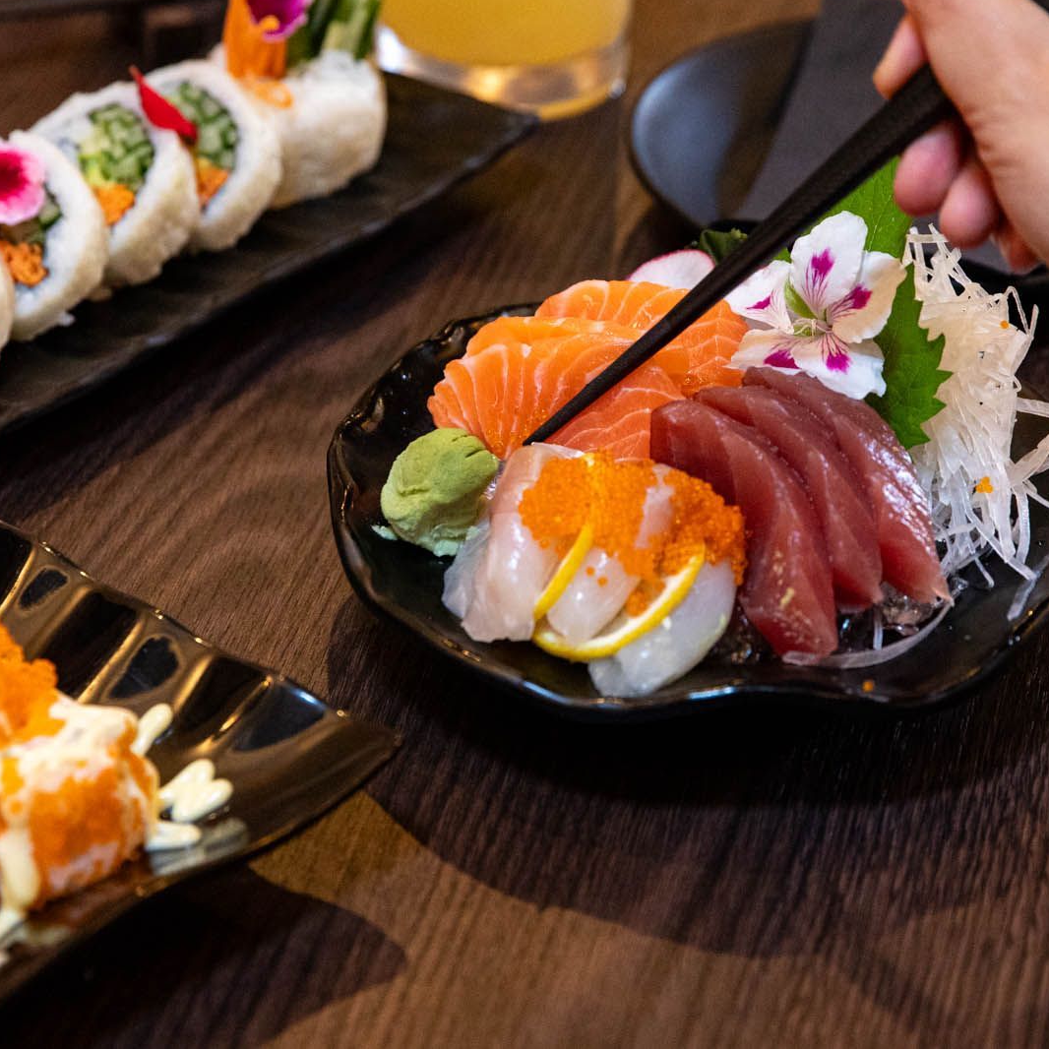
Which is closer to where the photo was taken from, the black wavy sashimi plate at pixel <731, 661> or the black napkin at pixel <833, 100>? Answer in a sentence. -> The black wavy sashimi plate is the nearer one.
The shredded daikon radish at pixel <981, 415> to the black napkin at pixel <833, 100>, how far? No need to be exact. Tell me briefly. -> Approximately 21 centimeters.
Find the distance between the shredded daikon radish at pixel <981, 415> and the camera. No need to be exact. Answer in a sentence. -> It's about 70 centimeters away.
